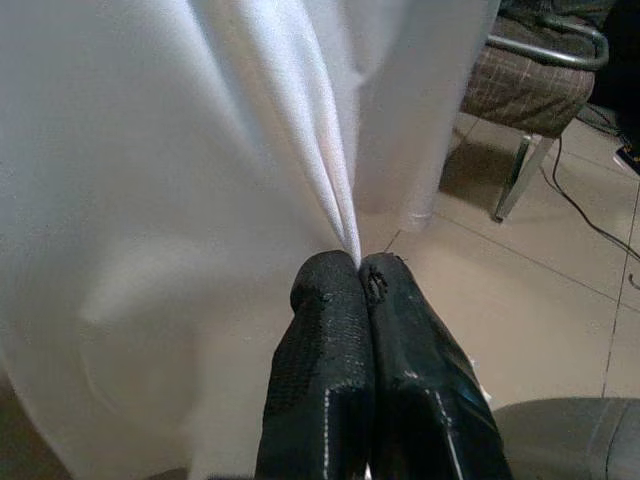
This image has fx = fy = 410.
> How far away does pixel (x=361, y=337) sit from the point where this was shot?
64 mm
> Roughly how far is pixel (x=393, y=320) from pixel (x=361, y=337) in the actual scene?
6 mm
> In this picture, how far from the camera is pixel (x=487, y=74)?
919 mm
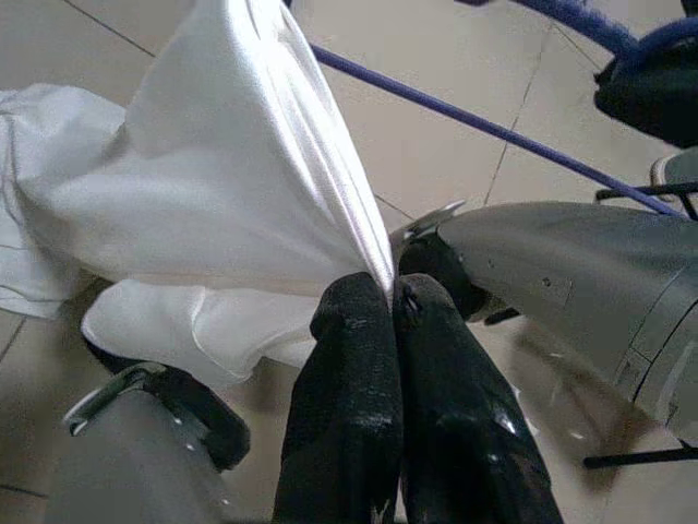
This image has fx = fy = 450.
> How far away does pixel (x=292, y=248) sit from the point where this was shot?
118 mm
> Roughly how far is pixel (x=287, y=20) from pixel (x=200, y=413) in the actual scene?
262 mm
> In this picture, how far from the camera is pixel (x=287, y=20)?
106 mm
